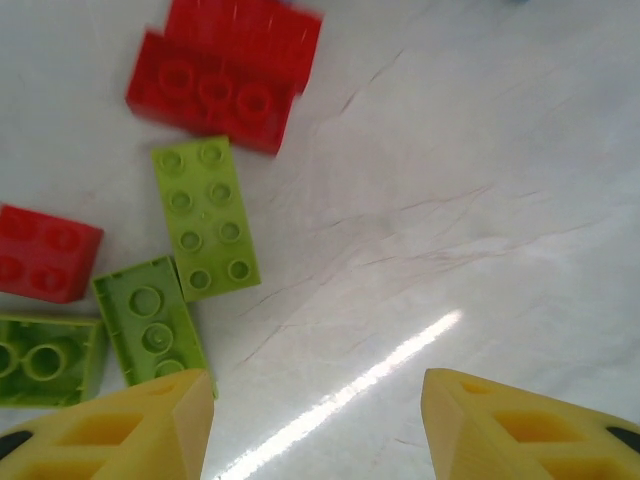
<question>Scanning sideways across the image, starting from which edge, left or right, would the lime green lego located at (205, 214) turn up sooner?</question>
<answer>left</answer>
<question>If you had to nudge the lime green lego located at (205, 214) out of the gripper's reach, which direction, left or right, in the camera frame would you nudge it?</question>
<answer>left</answer>
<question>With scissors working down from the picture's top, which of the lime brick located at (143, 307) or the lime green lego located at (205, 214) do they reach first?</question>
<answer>the lime green lego</answer>
